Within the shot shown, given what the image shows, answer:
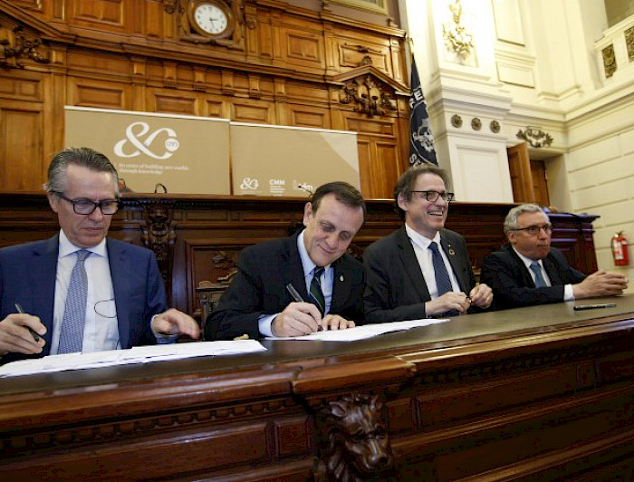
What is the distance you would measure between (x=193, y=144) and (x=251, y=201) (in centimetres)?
195

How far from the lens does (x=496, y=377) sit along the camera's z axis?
34.4 inches

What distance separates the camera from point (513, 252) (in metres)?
2.63

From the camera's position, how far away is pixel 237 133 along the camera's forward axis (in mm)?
4793

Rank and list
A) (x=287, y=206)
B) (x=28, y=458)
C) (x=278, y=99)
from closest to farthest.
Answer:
1. (x=28, y=458)
2. (x=287, y=206)
3. (x=278, y=99)

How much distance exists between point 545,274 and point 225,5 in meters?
4.67

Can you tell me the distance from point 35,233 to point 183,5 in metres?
3.71

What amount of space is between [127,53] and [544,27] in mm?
6449

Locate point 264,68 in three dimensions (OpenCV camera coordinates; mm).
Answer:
(-621, -2056, 5426)

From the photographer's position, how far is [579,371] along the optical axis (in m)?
0.98

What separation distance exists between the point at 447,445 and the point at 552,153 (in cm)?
737

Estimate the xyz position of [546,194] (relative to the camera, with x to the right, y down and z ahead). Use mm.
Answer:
(3699, -752, 7336)

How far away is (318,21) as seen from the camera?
231 inches

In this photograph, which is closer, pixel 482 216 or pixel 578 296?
pixel 578 296

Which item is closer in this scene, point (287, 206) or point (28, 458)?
point (28, 458)

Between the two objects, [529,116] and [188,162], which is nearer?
[188,162]

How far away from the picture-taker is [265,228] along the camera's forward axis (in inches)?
118

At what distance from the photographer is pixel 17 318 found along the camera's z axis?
106 centimetres

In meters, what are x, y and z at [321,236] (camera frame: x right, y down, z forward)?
(0.02, -0.02, 1.69)

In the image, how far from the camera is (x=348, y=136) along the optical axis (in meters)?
5.24

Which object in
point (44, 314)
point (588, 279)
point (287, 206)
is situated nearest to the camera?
point (44, 314)

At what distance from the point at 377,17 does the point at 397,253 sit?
525 centimetres

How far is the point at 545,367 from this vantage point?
93 cm
